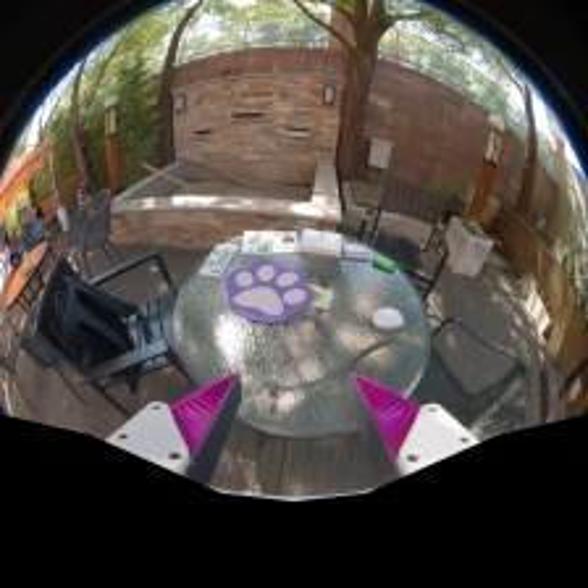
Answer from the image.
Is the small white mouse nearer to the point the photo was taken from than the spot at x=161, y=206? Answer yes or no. Yes.
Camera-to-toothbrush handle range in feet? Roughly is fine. I'd need a view that shows the toothbrush handle, and this one doesn't.
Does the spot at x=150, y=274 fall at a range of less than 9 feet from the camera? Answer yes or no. Yes.
